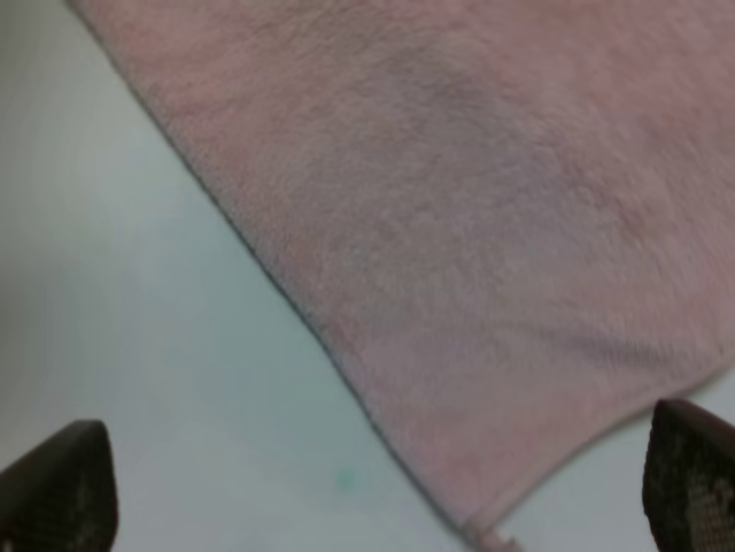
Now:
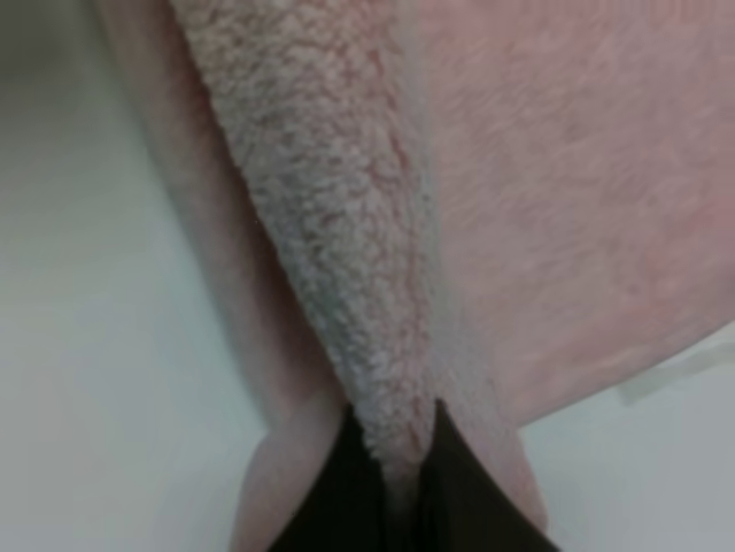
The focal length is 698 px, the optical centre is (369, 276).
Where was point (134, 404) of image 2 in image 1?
[230, 462]
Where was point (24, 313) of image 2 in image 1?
[142, 404]
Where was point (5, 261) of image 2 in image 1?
[125, 368]
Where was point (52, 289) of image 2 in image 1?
[160, 382]
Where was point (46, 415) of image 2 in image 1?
[166, 482]
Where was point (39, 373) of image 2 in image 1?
[157, 449]
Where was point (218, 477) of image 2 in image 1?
[302, 513]
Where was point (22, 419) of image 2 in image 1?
[148, 488]
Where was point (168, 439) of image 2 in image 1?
[259, 487]
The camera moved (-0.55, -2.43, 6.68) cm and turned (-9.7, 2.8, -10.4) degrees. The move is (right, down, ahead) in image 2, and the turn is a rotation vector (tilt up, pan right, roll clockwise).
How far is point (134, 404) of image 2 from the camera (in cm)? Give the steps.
Same point in image 1: (230, 462)
Lens distortion: small
With the camera's turn undone = (230, 462) rotated by (9.7, -2.8, 10.4) degrees = (178, 311)
Parallax in y = 311 - 404 = -93 px
Pixels from centre = 311 - 276 = 35 px
Depth = (focal length · move down - pixels from centre · move ahead) / parallax = (698 · (-2.43) - 35 · 6.68) / (-93) = (-1696.14 - 233.8) / (-93) = -1929.94 / (-93) = 20.8 cm
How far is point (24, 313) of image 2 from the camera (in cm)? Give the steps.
Same point in image 1: (142, 404)
Lens distortion: small
With the camera's turn undone = (142, 404) rotated by (9.7, -2.8, 10.4) degrees = (98, 240)
Parallax in x = 98 - 24 = 74 px
Pixels from centre = 98 - 369 = -271 px
Depth = (focal length · move right - pixels from centre · move ahead) / parallax = (698 · (-0.55) - (-271) · 6.68) / 74 = (-383.9 - (-1810.28)) / 74 = 1426.38 / 74 = 19.3 cm
